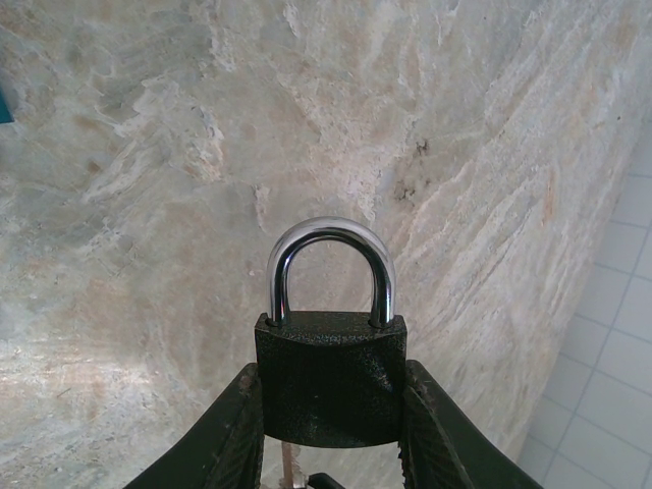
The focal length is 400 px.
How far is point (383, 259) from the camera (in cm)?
8.3
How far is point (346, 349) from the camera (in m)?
0.084
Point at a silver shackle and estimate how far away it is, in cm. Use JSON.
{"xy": [316, 229], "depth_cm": 8.3}
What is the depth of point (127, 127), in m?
0.167
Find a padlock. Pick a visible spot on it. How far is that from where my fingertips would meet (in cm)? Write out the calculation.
Where the fingertips would meet: at (330, 383), depth ≈ 9.6 cm
Padlock: at (331, 367), depth ≈ 8.4 cm
Ahead = object depth − fingertip depth = 8.4 − 9.6 = -1.2 cm
Right of the fingertips ≈ 0.0 cm
Down from the fingertips ≈ -0.7 cm
Distance = √(ahead² + right² + down²) = √((-1.2)² + 0.0² + (-0.7)²) = 1.4 cm
